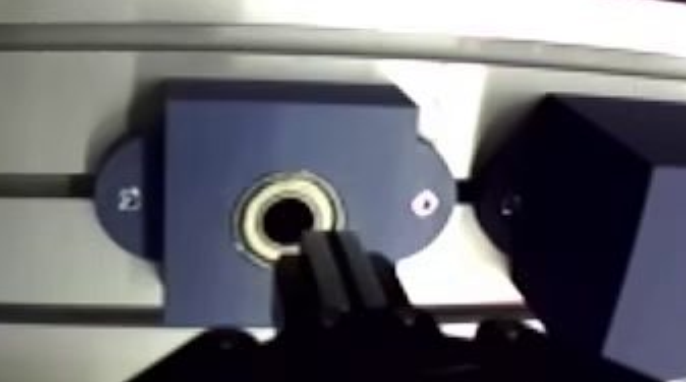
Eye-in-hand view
Operator: Camera-wise, the dark blue housing at 279,204 or point 465,305, which is closer?
Robot: The dark blue housing at 279,204
Operator: Find the depth of point 255,47. In inches, please.
Robot: Approx. 9.6in
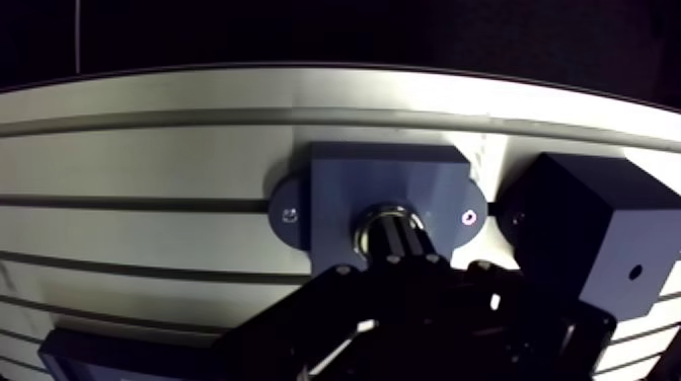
Operator: Camera-wise, point 146,163 or the dark blue block at 593,238, which is closer?
Robot: The dark blue block at 593,238
Operator: Find the depth of the metal bearing at 372,218. In inches, please.
Robot: Approx. 7.0in
